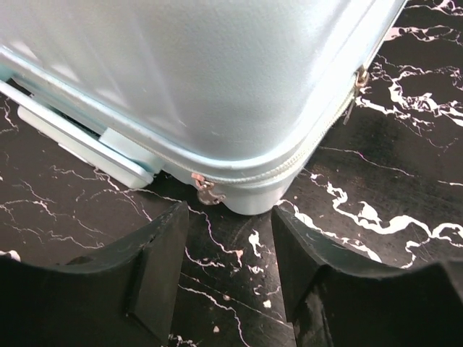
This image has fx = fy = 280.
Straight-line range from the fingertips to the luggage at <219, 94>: 3 inches.
